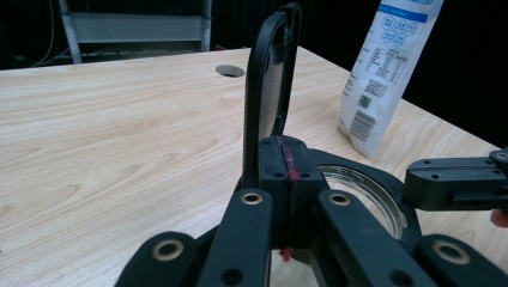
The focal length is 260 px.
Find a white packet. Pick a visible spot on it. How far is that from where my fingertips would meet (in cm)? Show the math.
Where the fingertips would meet: at (276, 161), depth ≈ 11.4 cm
White packet: at (404, 19), depth ≈ 25.6 cm
Ahead = object depth − fingertip depth = 25.6 − 11.4 = 14.2 cm
Right of the fingertips ≈ 13.9 cm
Down from the fingertips ≈ -13.1 cm
Distance = √(ahead² + right² + down²) = √(14.2² + 13.9² + (-13.1)²) = 23.8 cm
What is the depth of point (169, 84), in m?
0.369
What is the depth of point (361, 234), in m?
0.058
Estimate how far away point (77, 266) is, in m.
0.166
